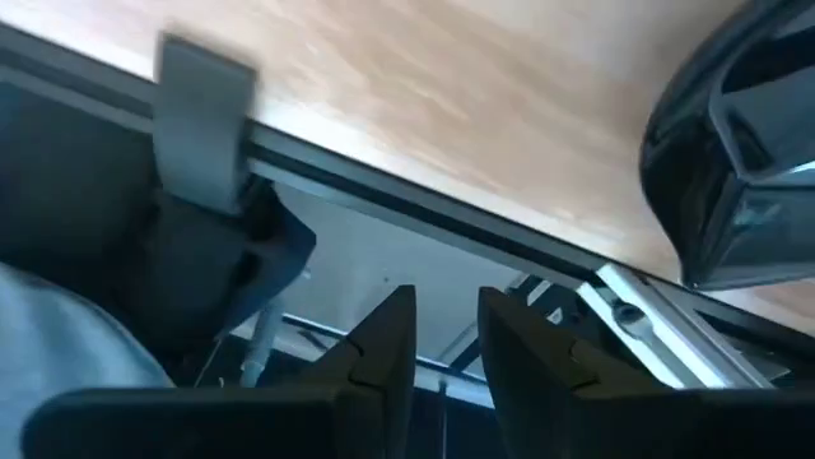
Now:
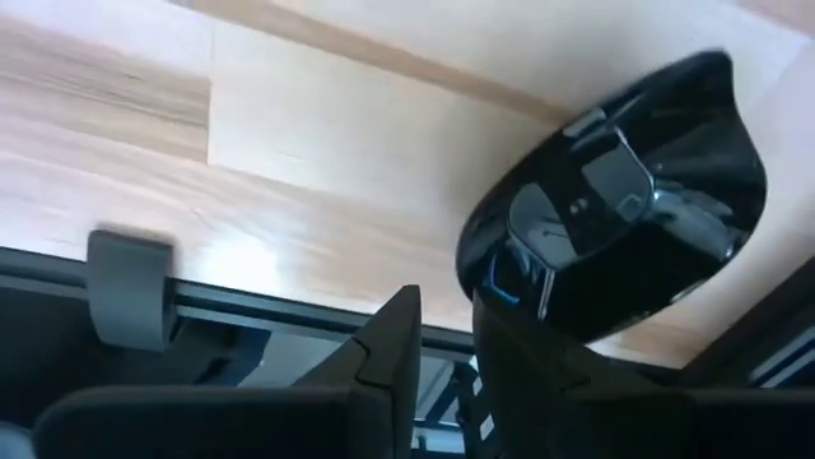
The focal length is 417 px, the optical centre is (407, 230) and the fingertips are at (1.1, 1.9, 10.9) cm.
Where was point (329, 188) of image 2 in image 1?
[479, 8]
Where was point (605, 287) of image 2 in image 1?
out of view
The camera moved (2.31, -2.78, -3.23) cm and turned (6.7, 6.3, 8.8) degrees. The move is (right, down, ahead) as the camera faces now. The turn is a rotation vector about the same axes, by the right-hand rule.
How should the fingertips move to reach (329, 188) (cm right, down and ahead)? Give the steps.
Match in image 1: (479, 8)
Lens distortion: small
With the camera's turn undone = (479, 8) rotated by (-6.7, -6.3, -8.8) degrees = (401, 64)
Disparity in y = 64 − 188 = -124 px
Pixels from centre = 64 − 230 = -166 px
Depth = (focal length × move down − pixels from centre × move ahead) ÷ disparity = (417 × (-2.78) − (-166) × (-3.23)) ÷ (-124) = (-1159.26 − 536.18) ÷ (-124) = -1695.44 ÷ (-124) = 13.7 cm
Right of the camera = (x − centre x) × depth ÷ focal length = (329 − 407) × 13.7 ÷ 417 = -2.6 cm
Down from the camera = (y − centre y) × depth ÷ focal length = (188 − 230) × 13.7 ÷ 417 = -1.4 cm
From the fingertips = (right, down, depth) − fingertips = (-2.6, -1.4, 13.7) − (1.1, 1.9, 10.9) = (-3.7, -3.3, 2.8) cm
Between the fingers? no
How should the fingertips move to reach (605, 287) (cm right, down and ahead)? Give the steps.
Match in image 1: out of view, so can't triangulate
Estimated depth ≈ 12.5 cm
Right of the camera = (x − centre x) × depth ÷ focal length = (605 − 407) × 12.5 ÷ 417 = 5.9 cm
Down from the camera = (y − centre y) × depth ÷ focal length = (287 − 230) × 12.5 ÷ 417 = 1.7 cm
From the fingertips = (right, down, depth) − fingertips = (5.9, 1.7, 12.5) − (1.1, 1.9, 10.9) = (4.8, -0.2, 1.6) cm
Between the fingers? no
